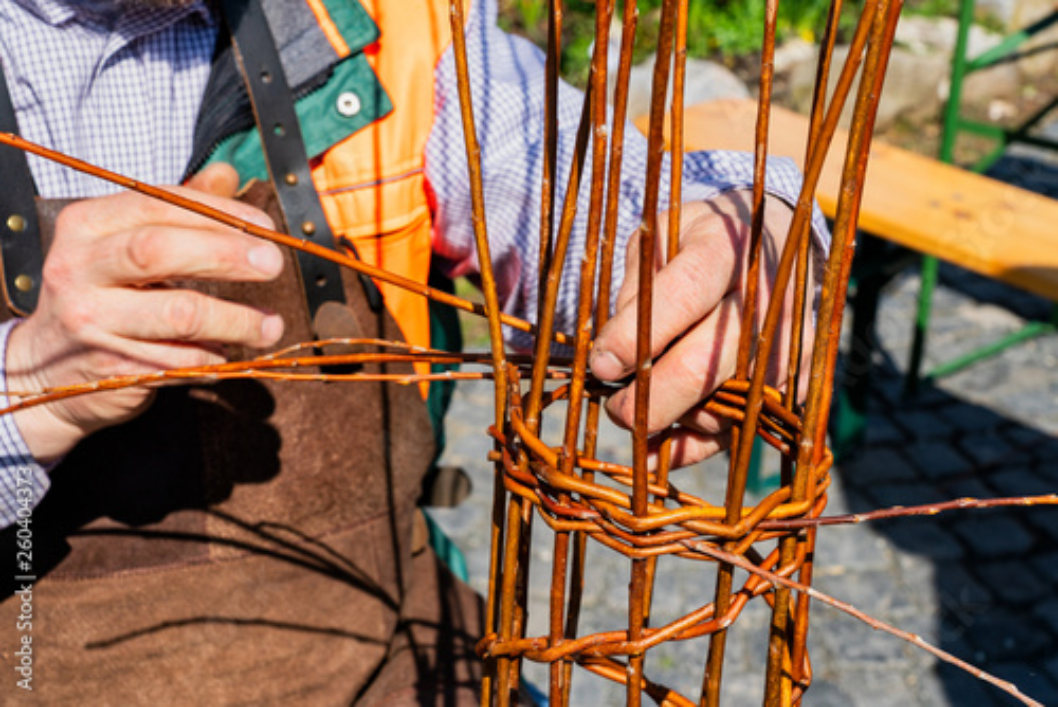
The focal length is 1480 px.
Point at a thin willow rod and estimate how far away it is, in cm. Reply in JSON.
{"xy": [606, 280], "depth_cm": 63.4}
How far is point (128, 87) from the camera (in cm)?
91.3
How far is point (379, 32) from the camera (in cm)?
91.2
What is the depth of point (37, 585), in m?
0.88
